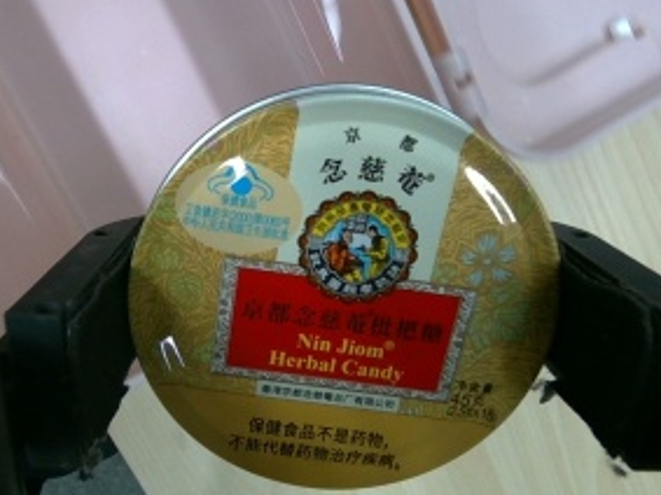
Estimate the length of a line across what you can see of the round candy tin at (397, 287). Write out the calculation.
Physical size ≈ 6.0 cm
Endpoints: (131, 287), (554, 287)
Size in the image = 554 - 131 = 423 px
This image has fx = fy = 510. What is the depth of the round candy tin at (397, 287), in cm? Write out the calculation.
Depth = focal length * physical size / size in the image = 510 * 6.0 / 423 = 7.2 cm
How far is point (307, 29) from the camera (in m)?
0.256
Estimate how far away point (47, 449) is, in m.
0.064
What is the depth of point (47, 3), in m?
0.242
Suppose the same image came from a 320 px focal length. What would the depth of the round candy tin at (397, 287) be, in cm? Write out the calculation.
Depth = focal length * physical size / size in the image = 320 * 6.0 / 423 = 4.5 cm
